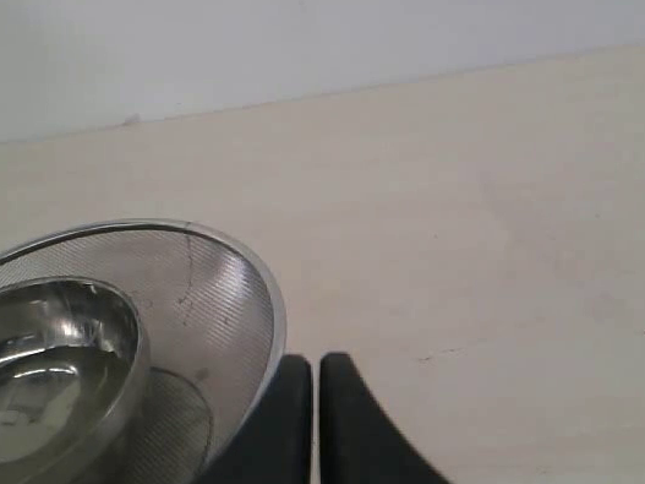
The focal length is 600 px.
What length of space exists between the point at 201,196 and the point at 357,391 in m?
0.454

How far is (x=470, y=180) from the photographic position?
1.595ft

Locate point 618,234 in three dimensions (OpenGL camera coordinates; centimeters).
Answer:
(19.7, 0.5, -40.6)

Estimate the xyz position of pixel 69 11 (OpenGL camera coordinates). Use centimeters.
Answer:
(-25.6, 23.3, -61.0)

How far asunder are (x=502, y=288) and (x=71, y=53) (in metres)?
0.511

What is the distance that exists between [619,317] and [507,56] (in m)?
0.391

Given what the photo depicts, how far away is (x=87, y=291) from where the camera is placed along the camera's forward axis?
0.339 m

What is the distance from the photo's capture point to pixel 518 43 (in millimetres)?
644

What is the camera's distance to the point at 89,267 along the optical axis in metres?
0.373

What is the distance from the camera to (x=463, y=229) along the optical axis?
43.6 centimetres

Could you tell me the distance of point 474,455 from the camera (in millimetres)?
292

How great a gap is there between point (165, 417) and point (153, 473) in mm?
34

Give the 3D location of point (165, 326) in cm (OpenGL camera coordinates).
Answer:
(-9.7, -5.2, -37.4)

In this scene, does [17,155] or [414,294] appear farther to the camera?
[17,155]

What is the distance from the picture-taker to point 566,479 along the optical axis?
275mm

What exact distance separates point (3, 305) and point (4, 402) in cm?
5.4

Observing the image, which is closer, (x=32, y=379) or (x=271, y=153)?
(x=32, y=379)

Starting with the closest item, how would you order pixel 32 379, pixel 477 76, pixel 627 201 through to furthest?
pixel 32 379, pixel 627 201, pixel 477 76

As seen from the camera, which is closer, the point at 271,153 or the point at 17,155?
the point at 271,153

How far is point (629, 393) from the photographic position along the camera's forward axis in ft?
1.004

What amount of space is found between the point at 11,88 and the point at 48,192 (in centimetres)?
16.2

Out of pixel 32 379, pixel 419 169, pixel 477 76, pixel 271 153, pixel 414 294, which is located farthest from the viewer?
pixel 477 76

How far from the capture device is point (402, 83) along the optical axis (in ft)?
2.189
